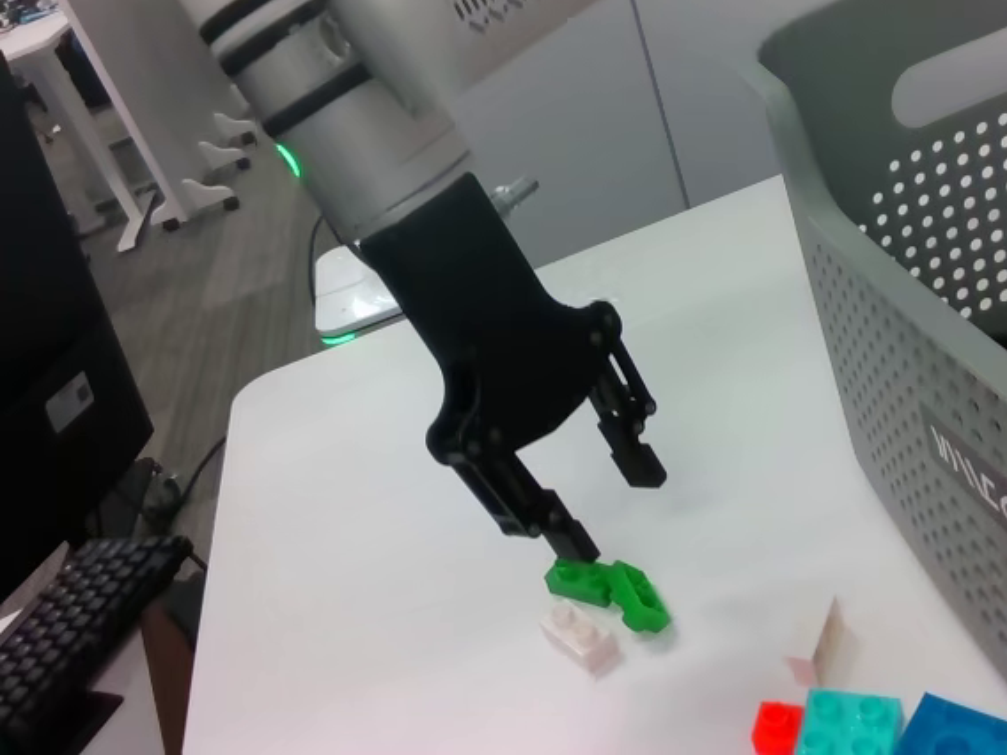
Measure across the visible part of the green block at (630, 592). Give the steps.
Physical span ≈ 3.3 cm
Edge pixels: (615, 565), (654, 632)
Apparent span = sqrt((654 - 615)^2 + (632 - 565)^2) = 78 px
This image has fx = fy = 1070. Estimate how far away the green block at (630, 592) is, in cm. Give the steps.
Distance from the camera = focal length * physical span / apparent span = 1070 * 3.3 / 78 = 45.3 cm
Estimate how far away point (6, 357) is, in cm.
80.2
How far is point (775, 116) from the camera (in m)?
0.355
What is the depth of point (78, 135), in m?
3.530
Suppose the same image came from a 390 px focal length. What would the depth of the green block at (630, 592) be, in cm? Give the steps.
Distance from the camera = focal length * physical span / apparent span = 390 * 3.3 / 78 = 16.5 cm
